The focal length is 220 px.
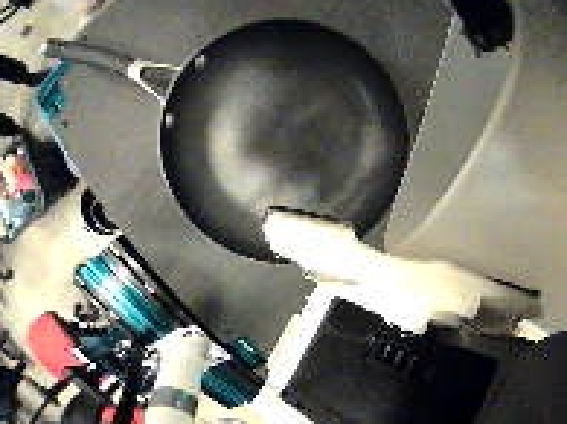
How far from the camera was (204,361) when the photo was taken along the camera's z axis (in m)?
0.419

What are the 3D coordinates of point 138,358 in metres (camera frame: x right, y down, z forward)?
(-0.323, 0.309, 0.355)

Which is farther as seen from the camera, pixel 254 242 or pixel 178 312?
pixel 178 312

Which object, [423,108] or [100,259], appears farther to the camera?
[100,259]

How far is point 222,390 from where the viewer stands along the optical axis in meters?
0.501

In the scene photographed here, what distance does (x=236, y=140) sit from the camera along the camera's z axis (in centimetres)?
26.0

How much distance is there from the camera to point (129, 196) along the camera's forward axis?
26.2 centimetres

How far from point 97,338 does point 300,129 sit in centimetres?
79.6

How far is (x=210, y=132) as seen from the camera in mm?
253

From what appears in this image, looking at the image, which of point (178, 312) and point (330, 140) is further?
point (178, 312)

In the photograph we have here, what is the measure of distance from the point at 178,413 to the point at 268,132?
1.579 ft

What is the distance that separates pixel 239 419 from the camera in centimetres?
241.8

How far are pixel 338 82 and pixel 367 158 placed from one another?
3.93 inches

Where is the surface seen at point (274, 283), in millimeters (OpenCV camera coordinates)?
(-12, 103, 313)

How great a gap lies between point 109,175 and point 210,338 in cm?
40.3

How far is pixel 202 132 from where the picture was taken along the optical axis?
25.1 centimetres

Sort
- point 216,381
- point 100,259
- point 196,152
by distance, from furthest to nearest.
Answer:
point 216,381 → point 100,259 → point 196,152

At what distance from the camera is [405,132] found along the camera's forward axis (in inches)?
9.48

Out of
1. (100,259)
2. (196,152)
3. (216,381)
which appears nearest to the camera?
(196,152)

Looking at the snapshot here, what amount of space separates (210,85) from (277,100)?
0.079m

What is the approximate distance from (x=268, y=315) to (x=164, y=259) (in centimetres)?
18.2

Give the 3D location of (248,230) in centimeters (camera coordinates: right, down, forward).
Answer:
(-4.1, 2.2, 26.2)

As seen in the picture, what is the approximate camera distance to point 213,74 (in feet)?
0.773
